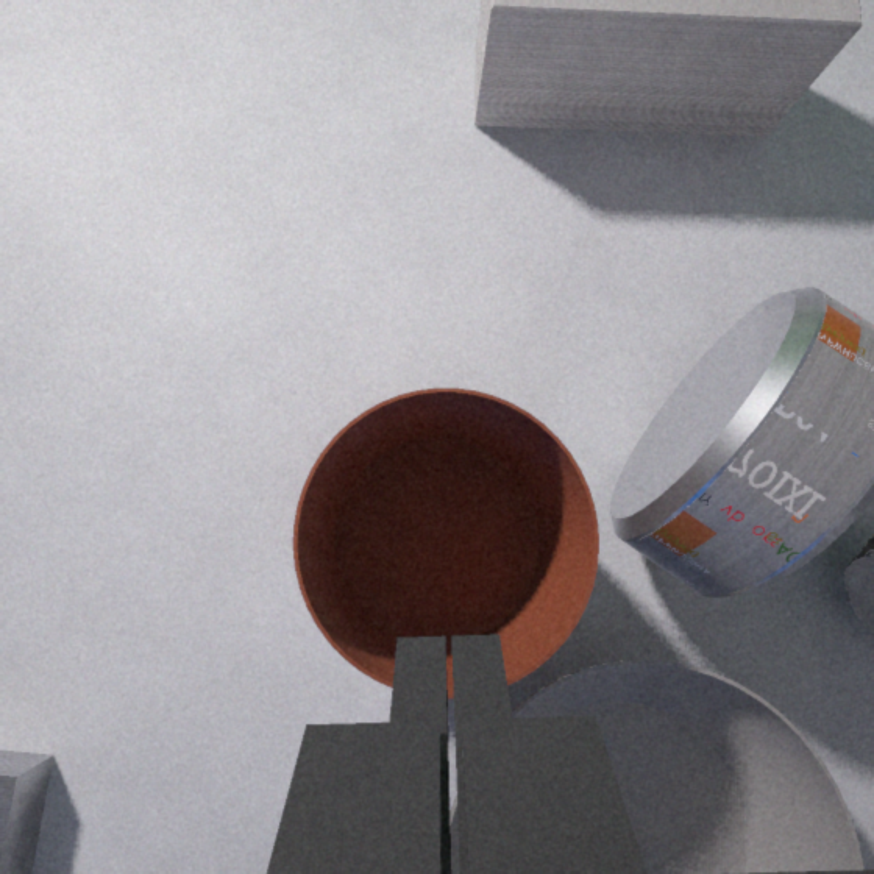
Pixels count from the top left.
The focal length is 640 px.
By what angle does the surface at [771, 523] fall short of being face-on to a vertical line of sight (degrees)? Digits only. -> 39
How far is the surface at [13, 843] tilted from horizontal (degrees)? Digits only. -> 90
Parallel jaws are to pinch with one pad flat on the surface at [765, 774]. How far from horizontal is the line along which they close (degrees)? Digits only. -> 36
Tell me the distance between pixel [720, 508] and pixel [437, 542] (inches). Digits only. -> 3.6
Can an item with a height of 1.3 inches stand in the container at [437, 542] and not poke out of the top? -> yep
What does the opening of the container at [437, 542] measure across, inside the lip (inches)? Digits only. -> 2.7
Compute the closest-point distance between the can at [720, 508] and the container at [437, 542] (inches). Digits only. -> 0.6
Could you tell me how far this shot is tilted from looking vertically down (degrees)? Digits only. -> 9
